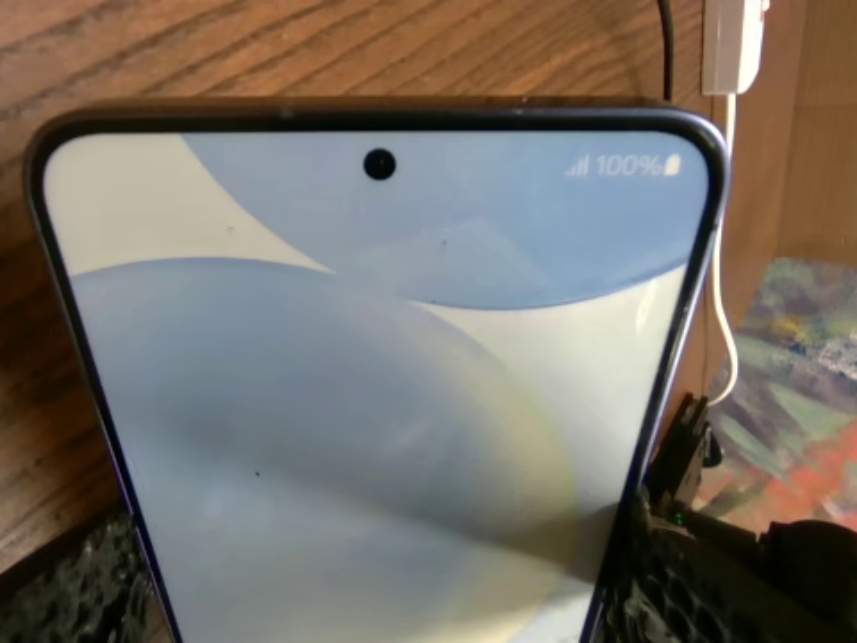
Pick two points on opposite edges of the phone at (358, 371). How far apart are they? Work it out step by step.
Real size ≈ 7.3 cm
Edge pixels: (84, 371), (672, 371)
Size in the image = 672 - 84 = 588 px
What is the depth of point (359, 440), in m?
0.08
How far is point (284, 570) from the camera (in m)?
0.09
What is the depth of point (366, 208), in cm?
6.1
